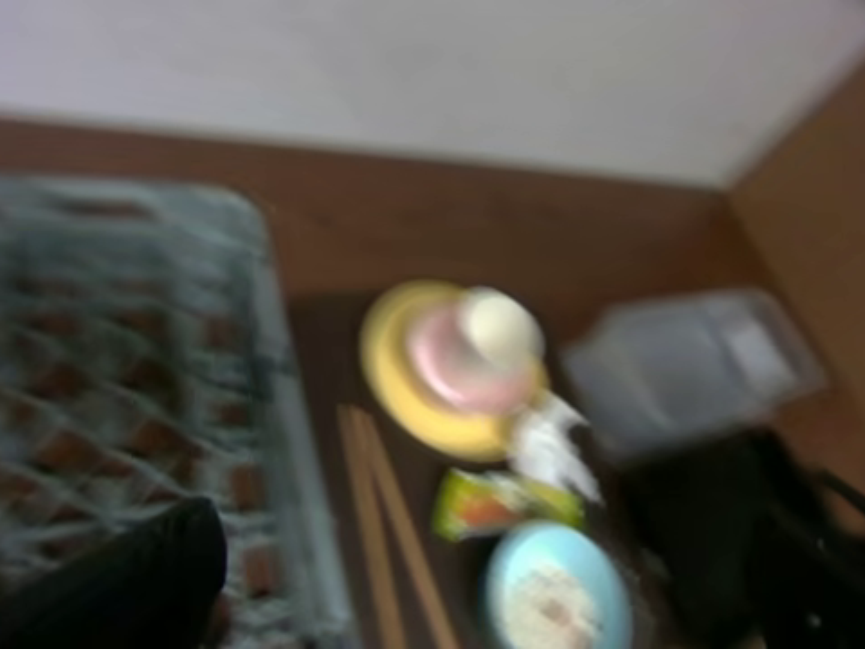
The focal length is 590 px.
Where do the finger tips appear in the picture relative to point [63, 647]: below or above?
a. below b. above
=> b.
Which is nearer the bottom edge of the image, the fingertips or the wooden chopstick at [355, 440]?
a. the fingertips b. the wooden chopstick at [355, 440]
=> a.
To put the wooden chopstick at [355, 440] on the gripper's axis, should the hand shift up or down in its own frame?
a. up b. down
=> b.
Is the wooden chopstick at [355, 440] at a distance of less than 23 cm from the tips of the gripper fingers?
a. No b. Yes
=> a.
